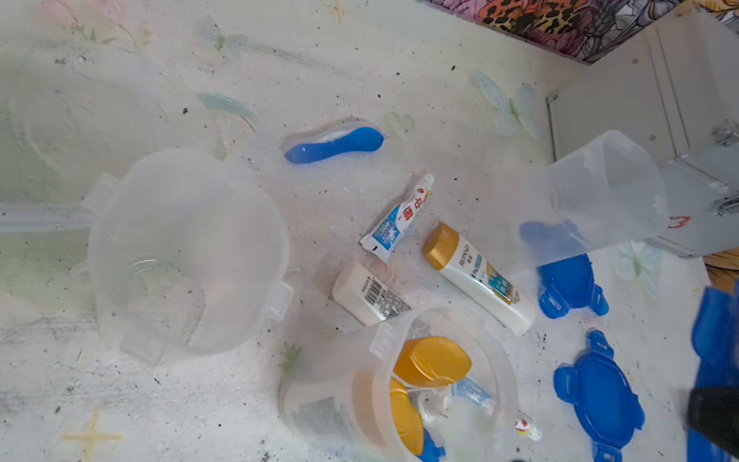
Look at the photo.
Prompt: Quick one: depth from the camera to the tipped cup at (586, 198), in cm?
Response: 35.9 centimeters

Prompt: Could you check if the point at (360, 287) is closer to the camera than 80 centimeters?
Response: Yep

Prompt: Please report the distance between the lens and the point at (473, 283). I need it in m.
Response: 0.408 meters

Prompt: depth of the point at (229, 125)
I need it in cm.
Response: 34.2 centimeters

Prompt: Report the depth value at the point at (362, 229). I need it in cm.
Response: 38.2 centimeters

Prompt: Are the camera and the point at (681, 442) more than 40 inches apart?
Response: Nope

